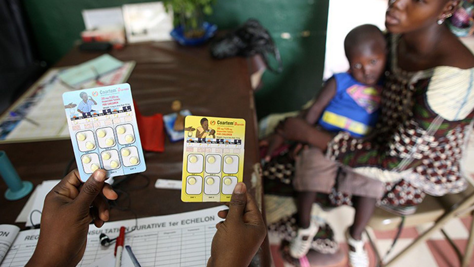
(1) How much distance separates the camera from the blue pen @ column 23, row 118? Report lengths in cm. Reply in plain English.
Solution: It's about 100.6 cm away.
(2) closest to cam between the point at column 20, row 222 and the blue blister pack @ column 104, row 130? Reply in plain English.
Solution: Pretty sure it's the blue blister pack @ column 104, row 130.
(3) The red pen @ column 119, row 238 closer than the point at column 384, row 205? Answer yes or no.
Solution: Yes.
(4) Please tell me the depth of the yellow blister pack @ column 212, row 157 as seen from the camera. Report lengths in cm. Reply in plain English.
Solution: Its depth is about 62.6 cm.
